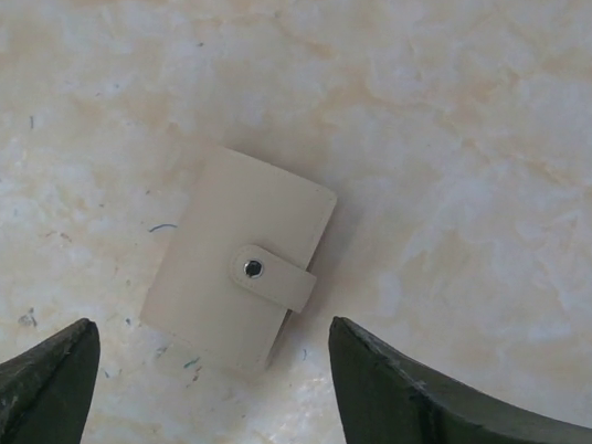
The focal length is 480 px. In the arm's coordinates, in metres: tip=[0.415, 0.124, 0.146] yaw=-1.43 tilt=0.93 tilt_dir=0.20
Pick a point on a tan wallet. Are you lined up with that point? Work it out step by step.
Tan wallet: at (234, 278)
Where the gripper would land, going straight down: (231, 312)
Offset right in the picture ≈ 0.001 m
Offset up in the picture ≈ 0.017 m
Picture right, in the arm's axes = (cos(yaw), sin(yaw)) = (cos(-1.43), sin(-1.43)) = (0.140, -0.990)
Picture up, in the arm's axes = (-sin(yaw), cos(yaw)) = (0.990, 0.140)
Move = offset right · picture right + offset up · picture up = 0.001 · (0.140, -0.990) + 0.017 · (0.990, 0.140) = (0.017, 0.001) m
Target = tip + move = (0.415, 0.124) + (0.017, 0.001) = (0.432, 0.125) m
Length of the move = √(0.017² + 0.001²) = 0.017 m
Lined up (within 0.02 m)? 0.017 < 0.02, so yes
